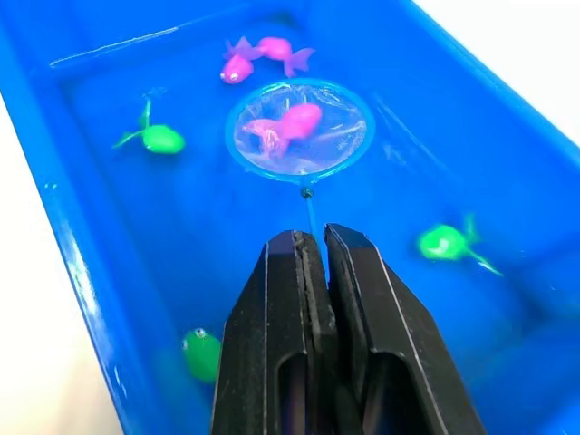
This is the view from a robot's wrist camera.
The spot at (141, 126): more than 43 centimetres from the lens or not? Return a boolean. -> False
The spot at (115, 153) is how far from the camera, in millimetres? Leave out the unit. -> 203
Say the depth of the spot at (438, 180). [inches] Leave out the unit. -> 8
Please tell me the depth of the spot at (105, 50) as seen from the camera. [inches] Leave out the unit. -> 9
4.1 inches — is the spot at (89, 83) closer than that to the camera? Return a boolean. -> False
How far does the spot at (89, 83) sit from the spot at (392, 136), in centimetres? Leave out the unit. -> 19
